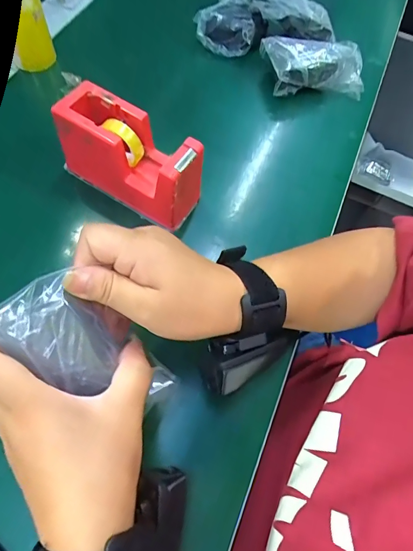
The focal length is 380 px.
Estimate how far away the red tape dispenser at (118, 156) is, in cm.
34.6
